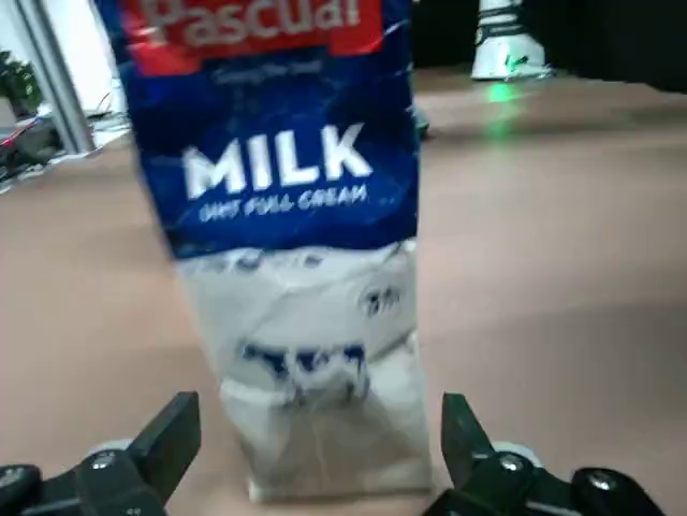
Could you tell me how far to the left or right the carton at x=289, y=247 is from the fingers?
0.8 centimetres left

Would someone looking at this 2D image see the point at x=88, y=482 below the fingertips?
yes

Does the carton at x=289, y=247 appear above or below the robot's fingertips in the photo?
above

